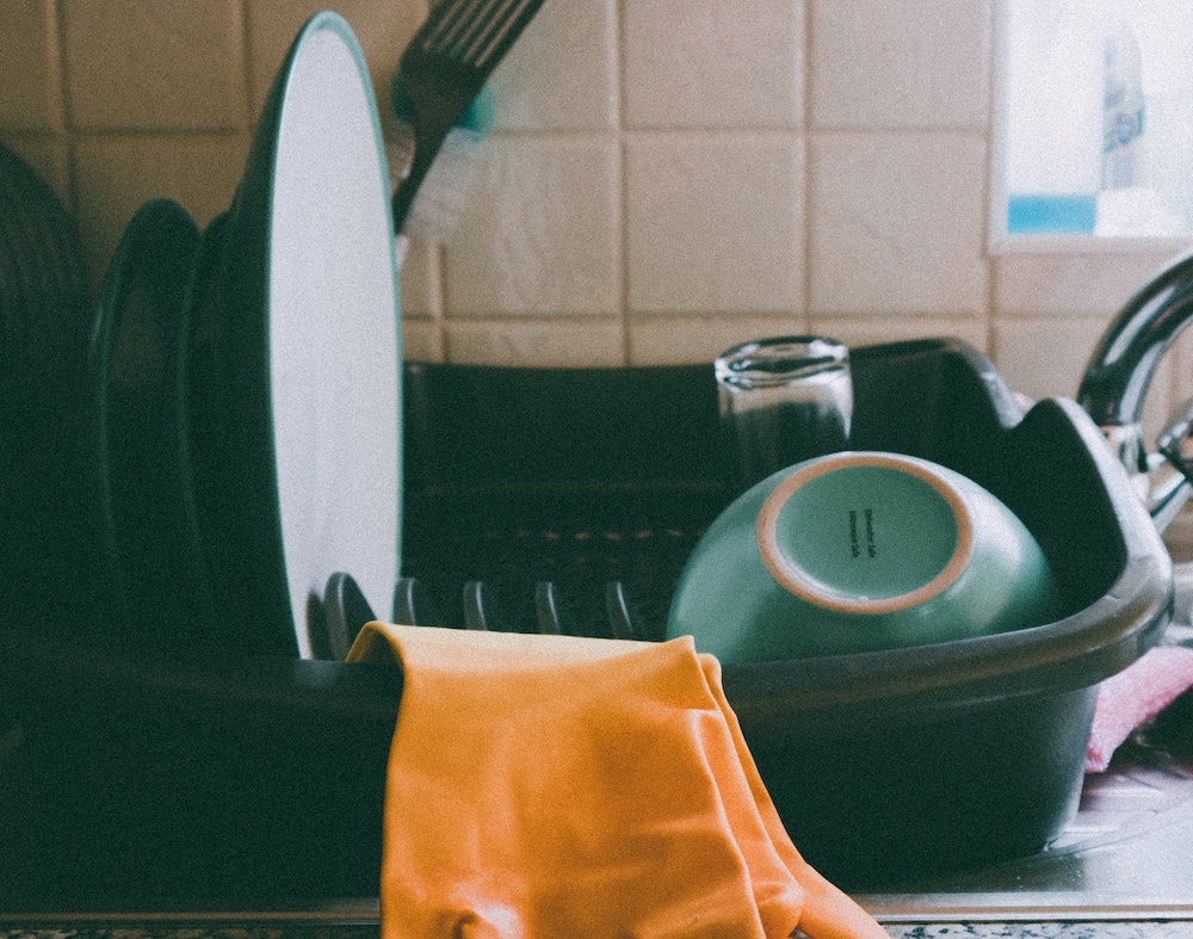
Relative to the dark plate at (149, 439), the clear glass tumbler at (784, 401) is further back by 8.8 inches.
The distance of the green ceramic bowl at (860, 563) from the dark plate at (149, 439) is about 10.5 inches.
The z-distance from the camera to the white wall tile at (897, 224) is 38.0 inches.
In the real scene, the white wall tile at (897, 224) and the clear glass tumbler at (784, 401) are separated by 9.2 inches, point to point.
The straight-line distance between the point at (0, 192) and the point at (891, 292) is 21.3 inches.
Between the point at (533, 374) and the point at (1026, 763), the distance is 19.8 inches.
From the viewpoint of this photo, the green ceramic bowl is 22.2 inches away.
